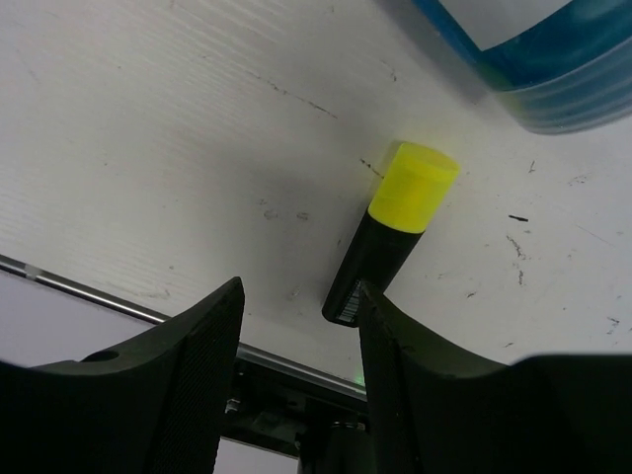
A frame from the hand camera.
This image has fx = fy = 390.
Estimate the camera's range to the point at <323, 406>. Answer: The depth is 27.4 centimeters.
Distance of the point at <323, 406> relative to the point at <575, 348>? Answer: Looks like 16.5 centimeters.
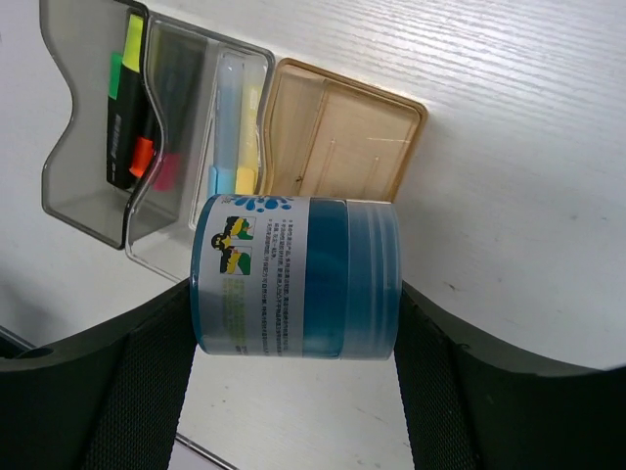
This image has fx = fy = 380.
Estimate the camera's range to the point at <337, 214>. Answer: The depth is 13.5 centimeters.
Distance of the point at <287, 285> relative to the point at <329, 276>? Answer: Looks like 1.4 centimeters.
